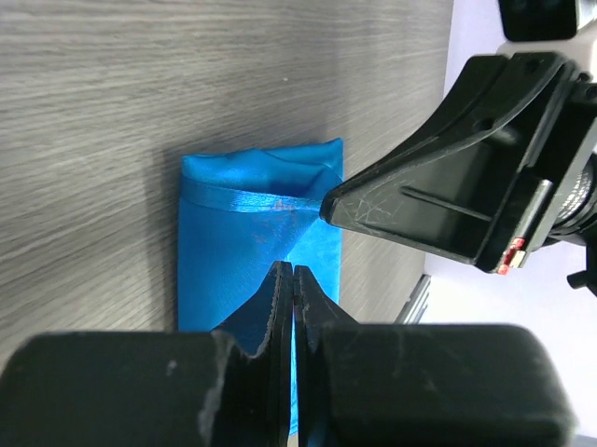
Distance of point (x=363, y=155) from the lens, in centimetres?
about 34.0 cm
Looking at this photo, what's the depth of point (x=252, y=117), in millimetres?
about 200 mm
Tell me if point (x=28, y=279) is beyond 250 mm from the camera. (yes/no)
no
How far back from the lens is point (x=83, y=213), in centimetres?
about 13.3 cm
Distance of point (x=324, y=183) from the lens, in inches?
about 8.4 in
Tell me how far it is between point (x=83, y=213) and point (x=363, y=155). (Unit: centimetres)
about 25.7 cm
